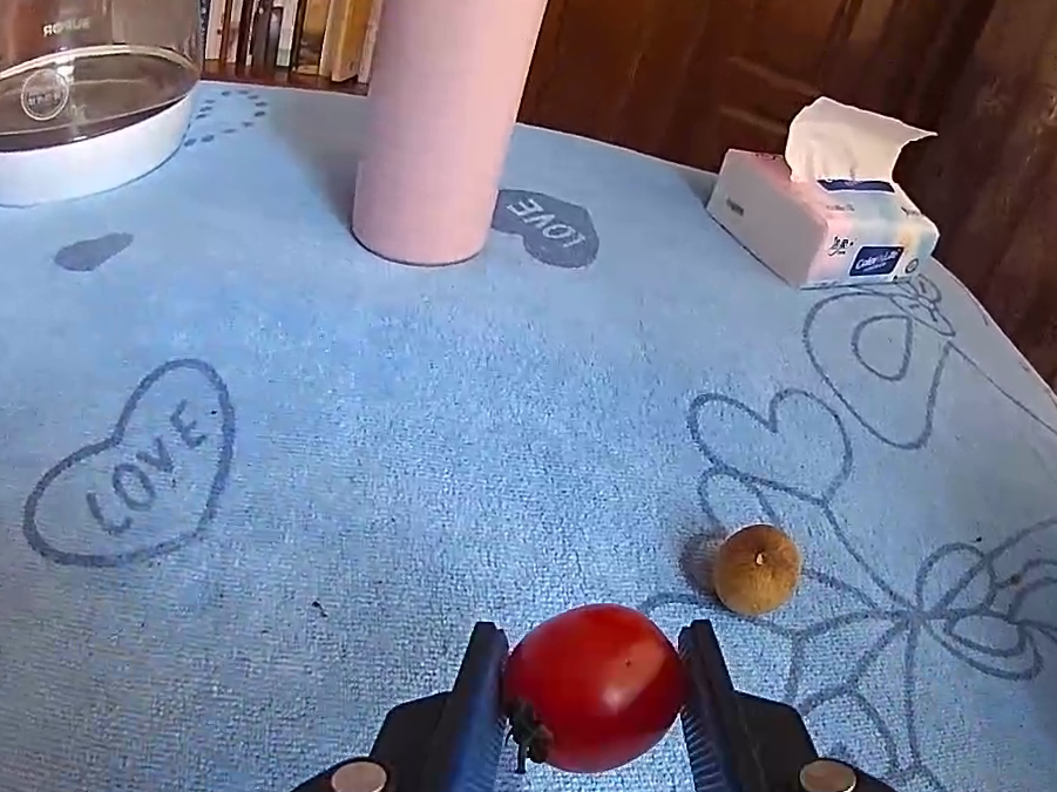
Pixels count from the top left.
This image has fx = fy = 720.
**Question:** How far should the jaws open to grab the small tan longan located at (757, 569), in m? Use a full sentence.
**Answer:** The estimated width of the small tan longan located at (757, 569) is 0.027 m.

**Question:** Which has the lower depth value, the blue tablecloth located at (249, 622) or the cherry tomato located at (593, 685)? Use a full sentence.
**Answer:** The blue tablecloth located at (249, 622) and the cherry tomato located at (593, 685) differ in depth, and the closer of them is the cherry tomato.

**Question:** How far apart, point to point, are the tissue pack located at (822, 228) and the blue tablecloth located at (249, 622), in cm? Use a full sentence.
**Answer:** The real-world distance between the tissue pack located at (822, 228) and the blue tablecloth located at (249, 622) is approximately 33.4 cm.

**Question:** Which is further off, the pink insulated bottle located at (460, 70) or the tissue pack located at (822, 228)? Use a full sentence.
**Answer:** Ranking the pink insulated bottle located at (460, 70) and the tissue pack located at (822, 228) by depth, the farther comes out as the tissue pack.

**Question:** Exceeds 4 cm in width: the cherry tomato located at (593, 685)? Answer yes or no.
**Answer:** No.

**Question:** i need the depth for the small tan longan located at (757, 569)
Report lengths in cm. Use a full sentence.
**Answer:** The small tan longan located at (757, 569) is at a depth of 19.7 cm.

